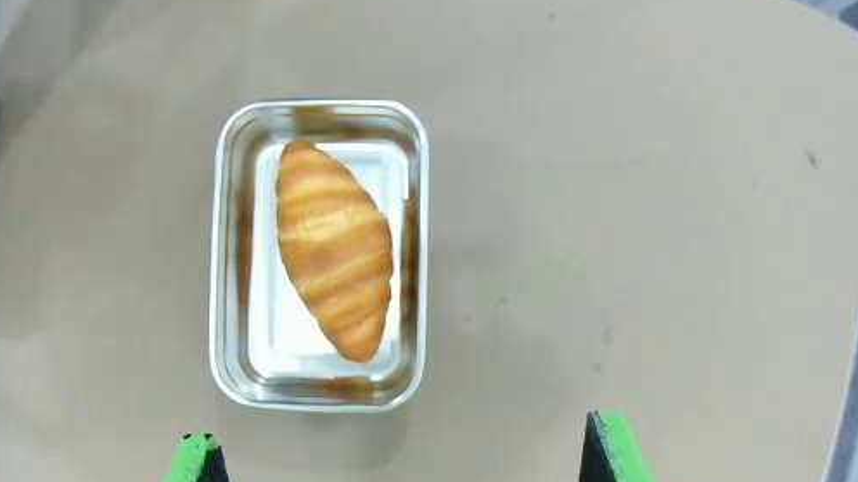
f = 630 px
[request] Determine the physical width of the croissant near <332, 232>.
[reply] Approximately 2.6 in.
